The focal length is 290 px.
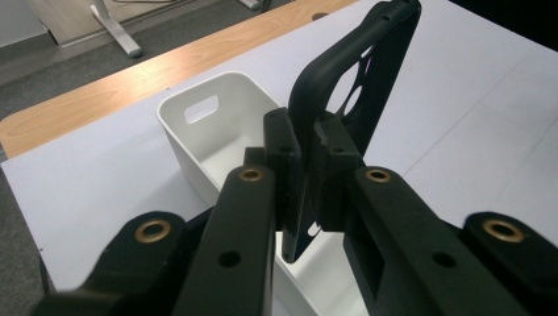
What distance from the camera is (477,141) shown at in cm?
38.5

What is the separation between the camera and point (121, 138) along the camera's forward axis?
343mm

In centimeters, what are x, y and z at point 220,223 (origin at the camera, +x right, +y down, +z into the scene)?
(-1.3, 1.4, 6.3)

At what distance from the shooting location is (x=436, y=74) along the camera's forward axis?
1.512 ft

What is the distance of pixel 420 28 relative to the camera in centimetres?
53.4

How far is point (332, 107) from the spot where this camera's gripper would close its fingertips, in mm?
307

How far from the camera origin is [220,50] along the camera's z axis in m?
0.486

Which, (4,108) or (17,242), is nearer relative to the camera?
(17,242)

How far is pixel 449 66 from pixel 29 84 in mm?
1620

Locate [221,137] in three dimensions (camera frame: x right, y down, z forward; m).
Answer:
(-0.068, -0.024, 0.337)

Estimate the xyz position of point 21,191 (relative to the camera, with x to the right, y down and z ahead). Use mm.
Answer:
(-268, 35, 295)

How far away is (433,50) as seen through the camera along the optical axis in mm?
497

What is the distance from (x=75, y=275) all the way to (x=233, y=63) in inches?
12.98

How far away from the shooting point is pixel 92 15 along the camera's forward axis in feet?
5.224

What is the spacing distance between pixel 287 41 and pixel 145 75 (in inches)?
9.24

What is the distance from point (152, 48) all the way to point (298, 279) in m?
1.553

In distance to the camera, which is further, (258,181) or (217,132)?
(217,132)

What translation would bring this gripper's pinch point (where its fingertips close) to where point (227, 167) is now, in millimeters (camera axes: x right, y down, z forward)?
(-64, 16, 221)

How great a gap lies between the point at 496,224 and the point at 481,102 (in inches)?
18.14

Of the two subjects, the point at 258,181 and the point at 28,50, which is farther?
the point at 28,50

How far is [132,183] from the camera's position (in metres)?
0.310

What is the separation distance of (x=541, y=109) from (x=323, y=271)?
432mm

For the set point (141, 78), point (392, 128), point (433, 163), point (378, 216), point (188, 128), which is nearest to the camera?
point (378, 216)

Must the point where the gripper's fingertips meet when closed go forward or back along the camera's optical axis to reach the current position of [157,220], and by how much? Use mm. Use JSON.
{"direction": "back", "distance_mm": 42}

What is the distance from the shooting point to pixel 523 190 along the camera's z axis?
34.6cm

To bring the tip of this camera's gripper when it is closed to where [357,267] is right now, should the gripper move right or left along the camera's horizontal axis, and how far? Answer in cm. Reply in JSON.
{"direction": "right", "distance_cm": 1.8}

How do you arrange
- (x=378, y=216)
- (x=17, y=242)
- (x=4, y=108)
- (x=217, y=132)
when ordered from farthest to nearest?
(x=4, y=108) → (x=17, y=242) → (x=217, y=132) → (x=378, y=216)
